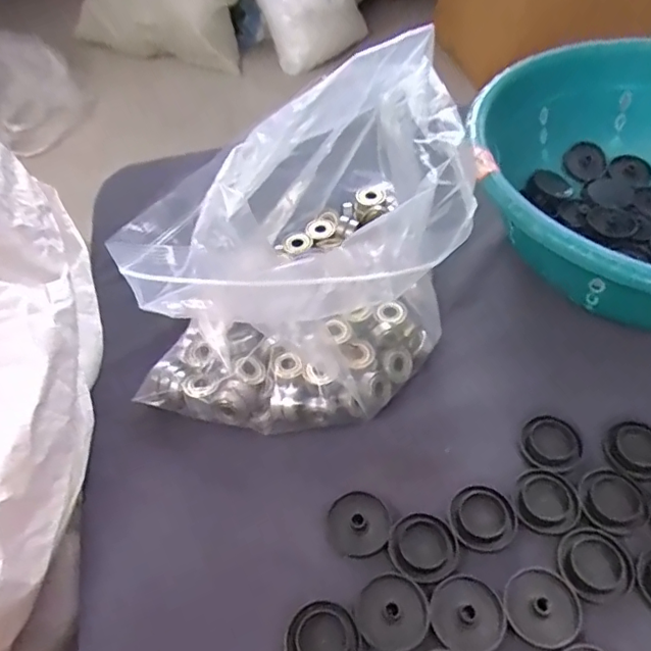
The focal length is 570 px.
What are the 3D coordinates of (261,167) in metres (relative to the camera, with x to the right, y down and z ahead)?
(-0.031, -0.076, 0.273)

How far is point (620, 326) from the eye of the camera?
1.145 feet

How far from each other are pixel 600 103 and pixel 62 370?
0.435 metres

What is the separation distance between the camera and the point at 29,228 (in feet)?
1.036

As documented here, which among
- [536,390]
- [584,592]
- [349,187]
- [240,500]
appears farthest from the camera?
[349,187]

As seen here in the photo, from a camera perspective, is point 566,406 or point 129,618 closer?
point 129,618

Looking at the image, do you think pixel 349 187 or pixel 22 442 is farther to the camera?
pixel 349 187

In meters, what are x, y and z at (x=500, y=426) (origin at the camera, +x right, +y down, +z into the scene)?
(0.099, 0.057, 0.320)

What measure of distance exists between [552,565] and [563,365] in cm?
12.1

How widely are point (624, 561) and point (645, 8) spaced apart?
5.745ft

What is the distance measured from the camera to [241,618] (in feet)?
0.862

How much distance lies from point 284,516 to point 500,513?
10.9 cm

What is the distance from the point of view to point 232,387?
317mm

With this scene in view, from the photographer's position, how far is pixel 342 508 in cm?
29.3

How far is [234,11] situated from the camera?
2165 millimetres

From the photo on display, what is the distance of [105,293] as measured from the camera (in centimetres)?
41.4

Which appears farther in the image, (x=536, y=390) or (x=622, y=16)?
(x=622, y=16)

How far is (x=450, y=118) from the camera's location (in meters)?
0.288

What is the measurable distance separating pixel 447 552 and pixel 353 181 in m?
0.252

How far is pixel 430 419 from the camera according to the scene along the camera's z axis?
0.322 m

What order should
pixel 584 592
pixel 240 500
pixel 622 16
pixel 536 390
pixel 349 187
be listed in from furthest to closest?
pixel 622 16 > pixel 349 187 > pixel 536 390 > pixel 240 500 > pixel 584 592

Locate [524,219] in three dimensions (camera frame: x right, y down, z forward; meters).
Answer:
(0.110, -0.058, 0.313)

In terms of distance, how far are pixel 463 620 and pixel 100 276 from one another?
0.326 m
